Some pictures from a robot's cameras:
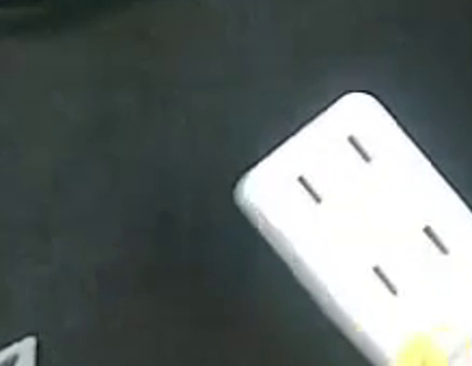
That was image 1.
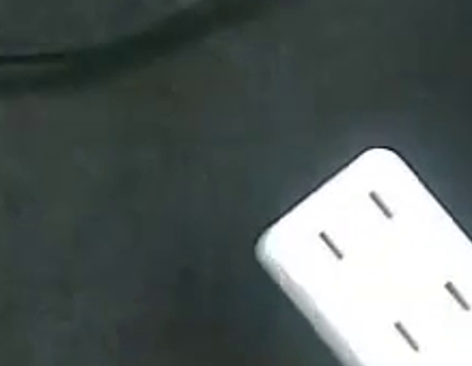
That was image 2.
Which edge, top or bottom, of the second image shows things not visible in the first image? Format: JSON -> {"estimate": "top"}
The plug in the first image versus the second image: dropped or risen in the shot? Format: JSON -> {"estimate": "risen"}
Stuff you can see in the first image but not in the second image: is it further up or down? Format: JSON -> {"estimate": "down"}
